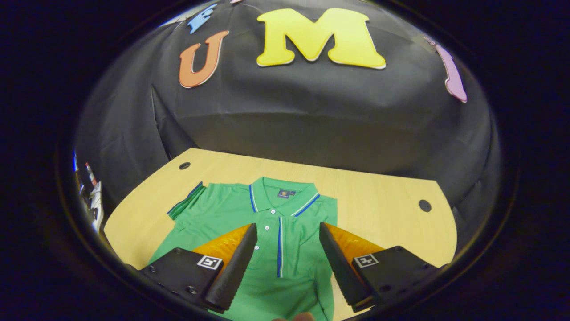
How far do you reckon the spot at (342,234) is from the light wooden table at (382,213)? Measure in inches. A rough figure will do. It comes to 10 inches.
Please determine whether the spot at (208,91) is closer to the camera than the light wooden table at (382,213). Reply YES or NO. NO.
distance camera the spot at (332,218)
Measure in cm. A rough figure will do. Depth: 27 centimetres.
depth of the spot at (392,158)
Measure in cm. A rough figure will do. Somewhere near 36 centimetres.
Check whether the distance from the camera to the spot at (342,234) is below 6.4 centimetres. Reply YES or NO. NO.
